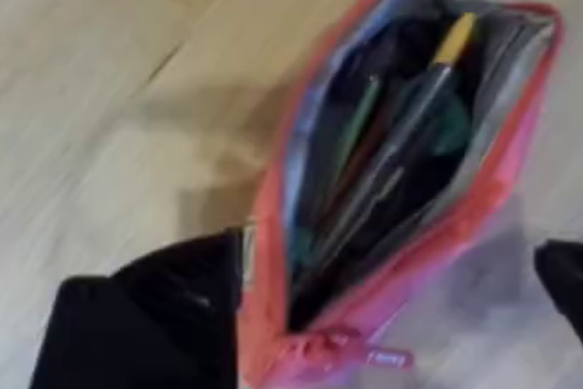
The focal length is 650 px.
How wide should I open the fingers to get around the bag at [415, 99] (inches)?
3.7in.
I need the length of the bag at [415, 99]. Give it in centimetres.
20.9cm.
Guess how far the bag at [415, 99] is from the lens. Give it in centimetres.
31.8cm.
